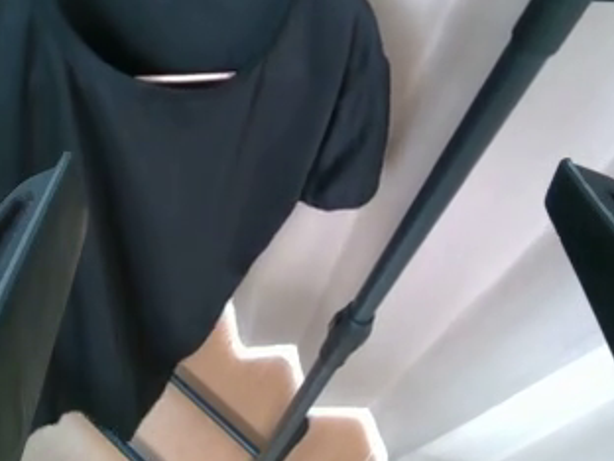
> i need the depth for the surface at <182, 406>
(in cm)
About 125 cm
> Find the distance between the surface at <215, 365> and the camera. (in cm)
About 131 cm
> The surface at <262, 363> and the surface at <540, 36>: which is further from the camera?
The surface at <262, 363>
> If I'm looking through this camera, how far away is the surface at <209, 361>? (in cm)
About 131 cm
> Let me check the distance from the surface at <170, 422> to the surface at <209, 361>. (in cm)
About 15 cm
